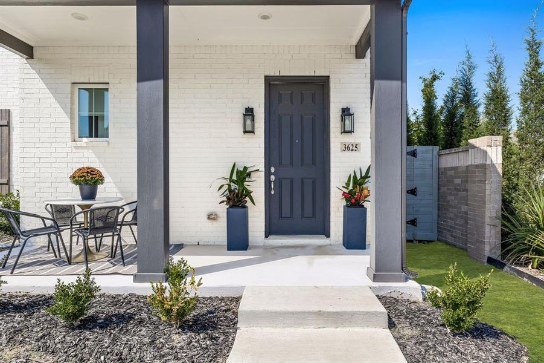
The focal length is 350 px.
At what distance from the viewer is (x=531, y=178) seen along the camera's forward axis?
4.52m

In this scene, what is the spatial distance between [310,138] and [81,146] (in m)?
3.27

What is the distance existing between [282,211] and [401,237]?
2143 mm

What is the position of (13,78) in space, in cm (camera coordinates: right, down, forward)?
(-434, -172, 585)

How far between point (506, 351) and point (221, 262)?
2674mm

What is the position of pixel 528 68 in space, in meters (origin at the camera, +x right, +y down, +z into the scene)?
(3.49, -1.55, 4.75)

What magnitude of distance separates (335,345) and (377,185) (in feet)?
4.76

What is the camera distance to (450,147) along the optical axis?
6574mm

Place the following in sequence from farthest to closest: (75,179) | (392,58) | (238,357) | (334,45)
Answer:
(334,45) → (75,179) → (392,58) → (238,357)

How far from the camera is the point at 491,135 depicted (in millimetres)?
5301

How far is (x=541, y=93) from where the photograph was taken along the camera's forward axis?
4570 mm

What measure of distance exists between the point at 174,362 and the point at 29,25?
449 cm

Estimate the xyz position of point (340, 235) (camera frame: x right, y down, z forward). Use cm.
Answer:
(97, 76, 492)

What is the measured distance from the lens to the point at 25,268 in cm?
369

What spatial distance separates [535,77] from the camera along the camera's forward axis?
468cm

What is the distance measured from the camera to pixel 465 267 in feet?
13.8

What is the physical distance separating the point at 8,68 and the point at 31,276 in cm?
433

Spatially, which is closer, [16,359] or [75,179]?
[16,359]

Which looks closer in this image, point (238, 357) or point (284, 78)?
point (238, 357)

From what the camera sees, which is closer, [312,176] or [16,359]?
[16,359]

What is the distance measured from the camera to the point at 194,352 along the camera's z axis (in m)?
2.15

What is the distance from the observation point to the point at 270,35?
4.72 m

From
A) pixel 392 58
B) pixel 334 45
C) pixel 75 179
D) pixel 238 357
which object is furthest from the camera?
pixel 334 45
